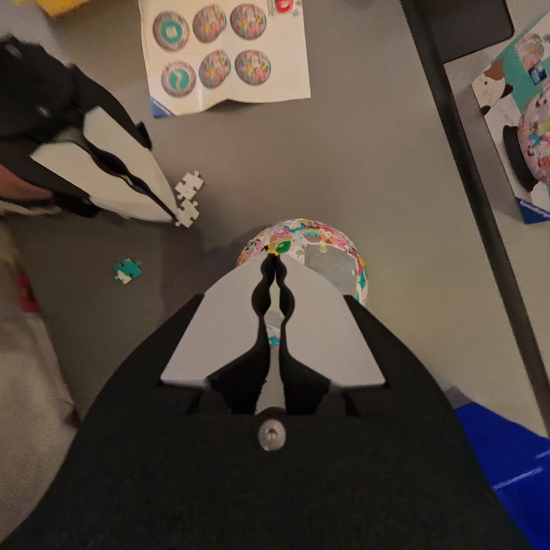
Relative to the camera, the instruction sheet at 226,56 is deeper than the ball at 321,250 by 108 mm.
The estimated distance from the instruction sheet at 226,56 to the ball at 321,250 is 292 mm.
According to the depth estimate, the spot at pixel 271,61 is 296 mm from the camera.
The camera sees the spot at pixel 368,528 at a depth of 38 mm.
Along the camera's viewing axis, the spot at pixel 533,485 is 267 mm out.
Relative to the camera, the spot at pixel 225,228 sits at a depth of 303 mm.
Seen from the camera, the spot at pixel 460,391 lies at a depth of 301 mm.
